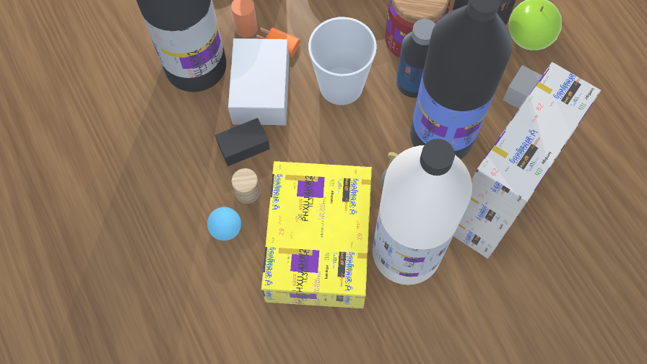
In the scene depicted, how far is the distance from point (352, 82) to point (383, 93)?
9.4 cm

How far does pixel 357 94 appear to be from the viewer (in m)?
1.057

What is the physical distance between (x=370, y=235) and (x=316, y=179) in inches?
4.33

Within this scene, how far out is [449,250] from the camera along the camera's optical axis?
3.268ft

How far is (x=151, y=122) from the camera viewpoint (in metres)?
1.066

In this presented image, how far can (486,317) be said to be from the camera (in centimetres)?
96.4

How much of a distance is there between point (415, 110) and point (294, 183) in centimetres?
18.1

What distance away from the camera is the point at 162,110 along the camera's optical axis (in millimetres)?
1073

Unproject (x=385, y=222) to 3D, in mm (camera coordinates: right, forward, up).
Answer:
(66, 829, -43)

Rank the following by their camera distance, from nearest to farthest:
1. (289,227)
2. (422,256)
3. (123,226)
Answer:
1. (422,256)
2. (289,227)
3. (123,226)

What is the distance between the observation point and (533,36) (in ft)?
3.458

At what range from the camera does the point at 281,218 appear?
0.939 meters

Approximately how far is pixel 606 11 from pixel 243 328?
684 millimetres

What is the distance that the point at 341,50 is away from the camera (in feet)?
3.471

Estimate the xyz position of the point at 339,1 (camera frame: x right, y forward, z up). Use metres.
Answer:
(0.024, 1.136, 0.264)

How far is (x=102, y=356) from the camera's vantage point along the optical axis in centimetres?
95.1

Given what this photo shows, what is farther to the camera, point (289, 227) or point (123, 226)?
point (123, 226)

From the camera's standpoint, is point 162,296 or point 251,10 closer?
point 162,296

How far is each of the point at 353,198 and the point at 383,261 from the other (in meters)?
0.083

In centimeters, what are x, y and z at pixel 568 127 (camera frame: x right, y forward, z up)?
(25.9, 82.2, 5.8)

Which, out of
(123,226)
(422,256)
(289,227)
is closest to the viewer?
(422,256)

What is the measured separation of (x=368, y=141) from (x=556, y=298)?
31.5 centimetres

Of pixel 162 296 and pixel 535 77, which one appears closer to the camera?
pixel 162 296
